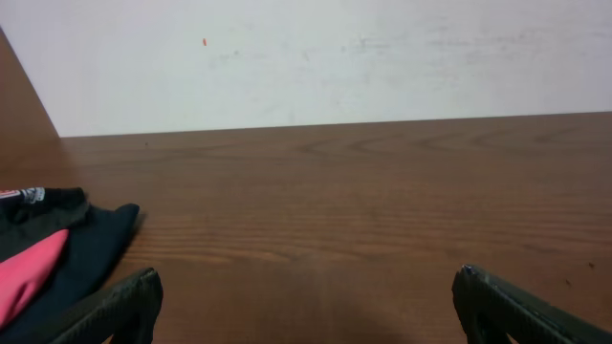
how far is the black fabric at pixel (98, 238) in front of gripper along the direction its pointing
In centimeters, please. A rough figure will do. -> Looks like 19 centimeters.
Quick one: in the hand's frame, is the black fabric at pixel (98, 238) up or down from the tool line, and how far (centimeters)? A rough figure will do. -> Go 13 centimeters down.
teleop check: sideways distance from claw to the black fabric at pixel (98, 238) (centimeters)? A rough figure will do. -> It comes to 22 centimeters to the left.
